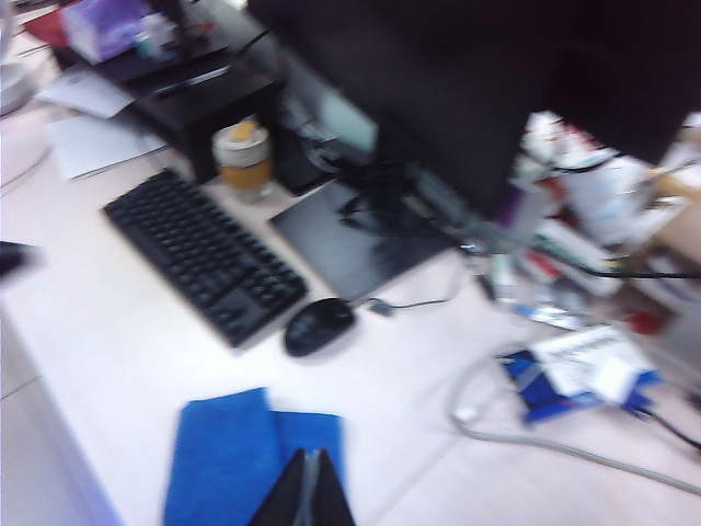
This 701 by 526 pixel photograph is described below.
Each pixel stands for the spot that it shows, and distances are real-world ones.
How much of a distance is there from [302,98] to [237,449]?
0.690 meters

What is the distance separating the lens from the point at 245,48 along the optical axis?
0.981 meters

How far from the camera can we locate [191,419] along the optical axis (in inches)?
23.30

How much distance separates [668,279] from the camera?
658mm

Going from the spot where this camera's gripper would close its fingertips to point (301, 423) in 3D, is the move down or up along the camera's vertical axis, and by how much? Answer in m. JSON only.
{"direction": "down", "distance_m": 0.157}

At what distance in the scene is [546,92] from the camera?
15.10 inches

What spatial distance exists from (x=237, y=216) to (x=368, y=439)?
1.452 feet

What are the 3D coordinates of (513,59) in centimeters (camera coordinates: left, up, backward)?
(-12.1, 15.6, -38.7)

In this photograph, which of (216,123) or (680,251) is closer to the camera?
(680,251)

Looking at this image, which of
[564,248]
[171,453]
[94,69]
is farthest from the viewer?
[94,69]

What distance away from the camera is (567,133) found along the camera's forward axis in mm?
791

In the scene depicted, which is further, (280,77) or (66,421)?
(280,77)

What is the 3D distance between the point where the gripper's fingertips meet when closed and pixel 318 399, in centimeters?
55.5

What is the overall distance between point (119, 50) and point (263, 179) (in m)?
0.420

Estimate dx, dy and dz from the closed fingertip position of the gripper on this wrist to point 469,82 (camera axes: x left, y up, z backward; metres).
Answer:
(-0.106, 0.192, -0.337)

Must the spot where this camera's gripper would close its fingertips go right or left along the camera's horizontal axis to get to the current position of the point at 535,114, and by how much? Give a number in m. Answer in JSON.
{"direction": "right", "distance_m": 0.151}

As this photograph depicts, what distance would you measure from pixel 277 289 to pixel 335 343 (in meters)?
0.111

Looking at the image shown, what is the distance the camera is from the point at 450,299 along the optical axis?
742 mm

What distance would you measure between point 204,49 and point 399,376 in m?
0.742

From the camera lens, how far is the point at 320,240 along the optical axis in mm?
804

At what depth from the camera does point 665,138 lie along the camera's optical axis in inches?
24.17

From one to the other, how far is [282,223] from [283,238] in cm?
3.2

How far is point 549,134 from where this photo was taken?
0.796 metres

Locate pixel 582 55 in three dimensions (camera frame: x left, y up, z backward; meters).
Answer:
(-0.259, 0.237, -0.576)

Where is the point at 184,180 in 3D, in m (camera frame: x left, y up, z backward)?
(0.293, 0.138, -0.850)

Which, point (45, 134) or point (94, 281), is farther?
point (45, 134)

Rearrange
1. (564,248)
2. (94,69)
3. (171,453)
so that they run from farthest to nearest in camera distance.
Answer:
(94,69), (564,248), (171,453)
